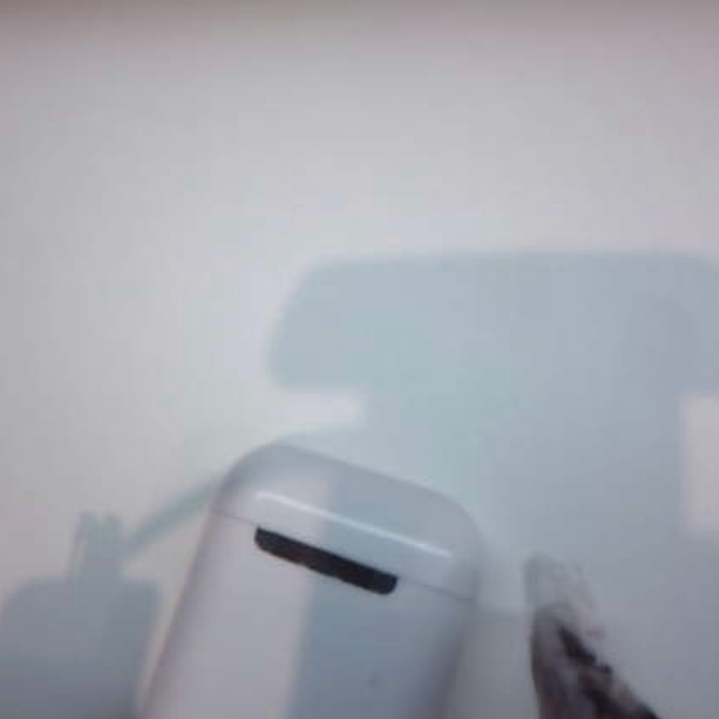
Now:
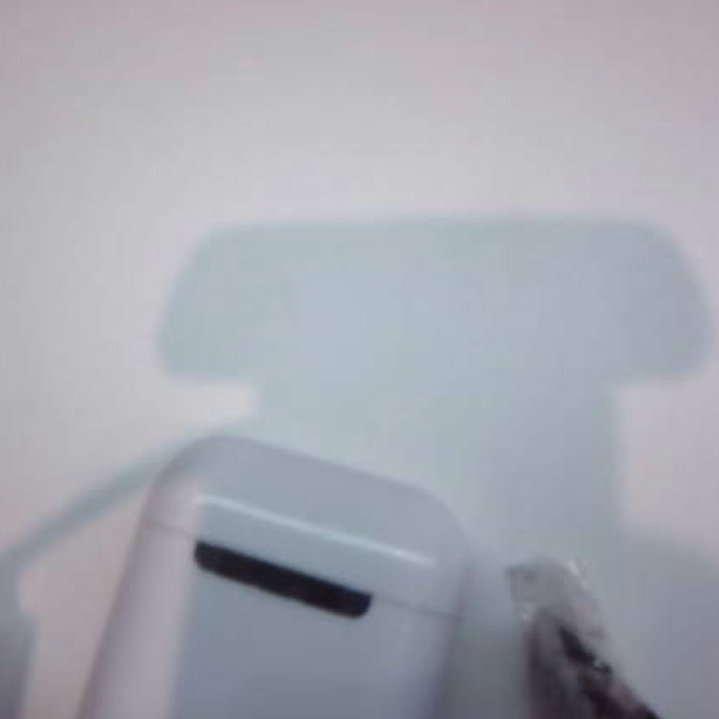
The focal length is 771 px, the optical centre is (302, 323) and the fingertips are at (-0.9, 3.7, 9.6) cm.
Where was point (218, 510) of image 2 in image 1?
[274, 504]
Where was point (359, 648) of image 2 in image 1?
[385, 620]
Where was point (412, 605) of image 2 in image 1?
[431, 587]
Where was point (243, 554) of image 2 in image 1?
[294, 540]
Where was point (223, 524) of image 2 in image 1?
[278, 515]
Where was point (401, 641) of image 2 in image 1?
[421, 615]
